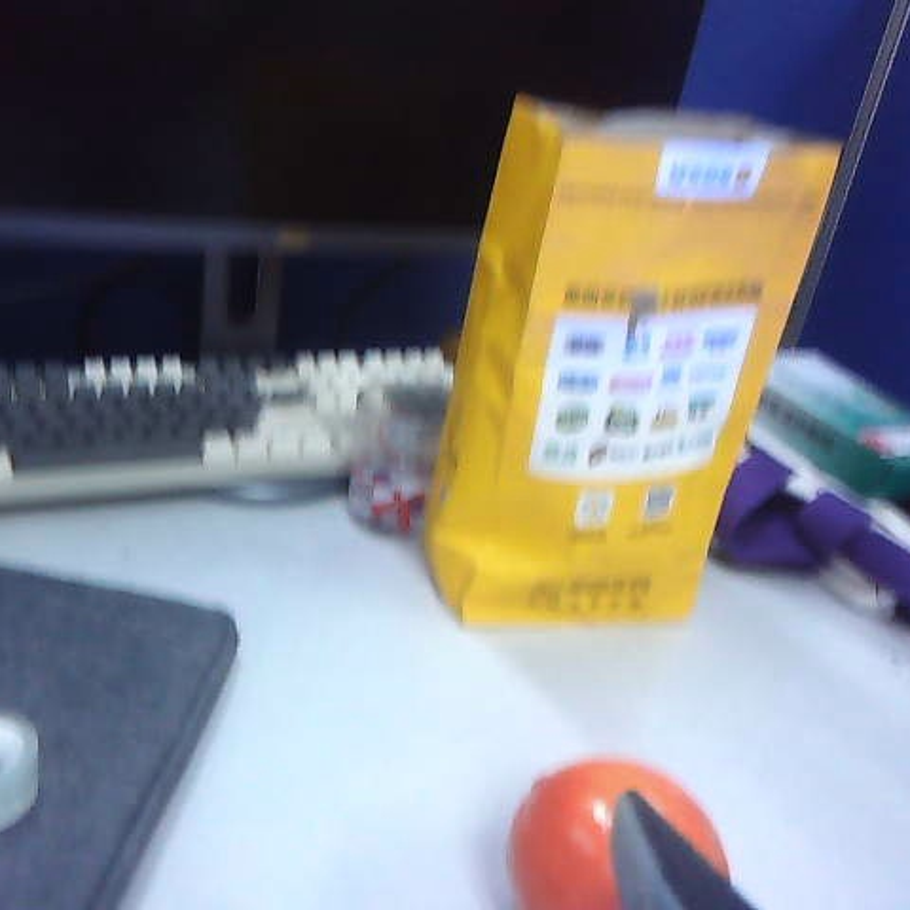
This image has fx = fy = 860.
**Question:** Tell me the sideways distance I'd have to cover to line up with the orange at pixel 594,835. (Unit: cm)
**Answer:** Estimate: 8.6 centimeters right.

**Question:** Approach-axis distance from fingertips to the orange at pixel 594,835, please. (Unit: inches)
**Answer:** 5.2 inches from the fingertips.

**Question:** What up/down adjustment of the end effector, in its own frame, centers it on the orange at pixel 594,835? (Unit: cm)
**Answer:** You'd move 17.5 centimeters down.

